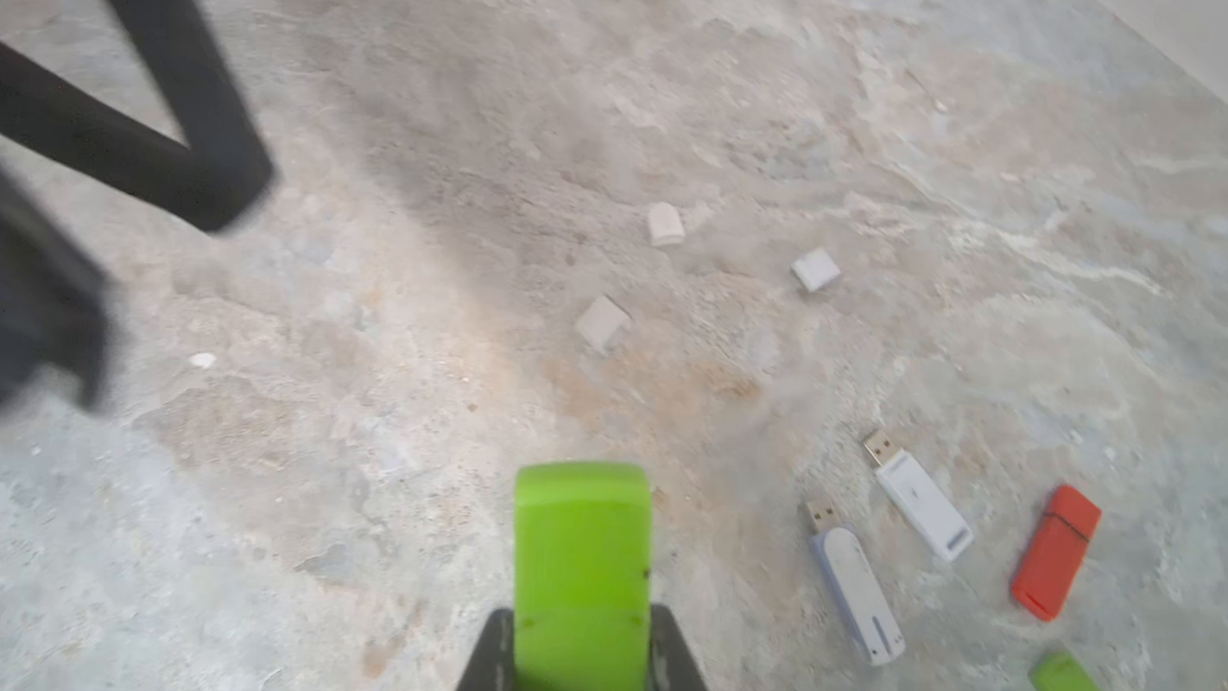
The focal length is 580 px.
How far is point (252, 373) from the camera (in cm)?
25.4
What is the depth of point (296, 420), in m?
0.25
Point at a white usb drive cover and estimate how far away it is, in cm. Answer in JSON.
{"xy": [845, 567], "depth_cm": 23.6}
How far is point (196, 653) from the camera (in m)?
0.21
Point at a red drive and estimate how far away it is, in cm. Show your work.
Location: (1041, 585)
Edge pixels: (1030, 610), (1082, 495)
Span in pixels = √((1082 − 1030)² + (610 − 495)²) = 126 px
Real span ≈ 5.5 cm
Distance = focal length × real span ÷ span in pixels = 580 × 5.5 ÷ 126 = 25.3 cm
